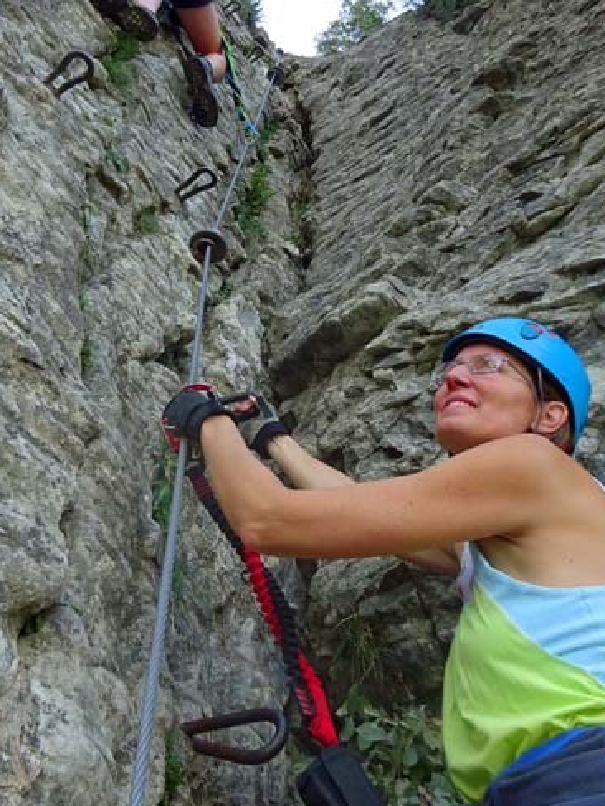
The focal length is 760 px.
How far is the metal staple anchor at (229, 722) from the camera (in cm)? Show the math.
Opposite edges: (184, 736), (287, 720)
True size ≈ 29.5 cm
Size in the image = sqrt((287 - 184)^2 + (736 - 720)^2) = 104 px
Depth = focal length * true size / size in the image = 760 * 29.5 / 104 = 215.6 cm
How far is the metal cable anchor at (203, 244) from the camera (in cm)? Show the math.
Opposite edges: (189, 246), (227, 246)
True size ≈ 22.2 cm
Size in the image = 227 - 189 = 38 px
Depth = focal length * true size / size in the image = 760 * 22.2 / 38 = 444.0 cm
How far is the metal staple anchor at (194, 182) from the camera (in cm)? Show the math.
Opposite edges: (174, 193), (217, 173)
True size ≈ 30.3 cm
Size in the image = sqrt((217 - 174)^2 + (193 - 173)^2) = 47 px
Depth = focal length * true size / size in the image = 760 * 30.3 / 47 = 490.0 cm
